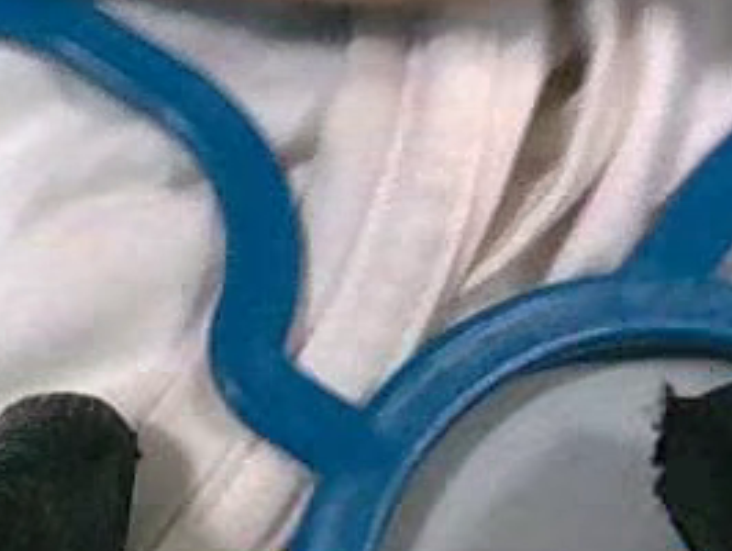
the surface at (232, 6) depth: 12 centimetres
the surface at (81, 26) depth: 12 centimetres
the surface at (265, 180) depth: 12 centimetres
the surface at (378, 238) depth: 11 centimetres
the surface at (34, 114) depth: 12 centimetres
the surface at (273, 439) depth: 11 centimetres
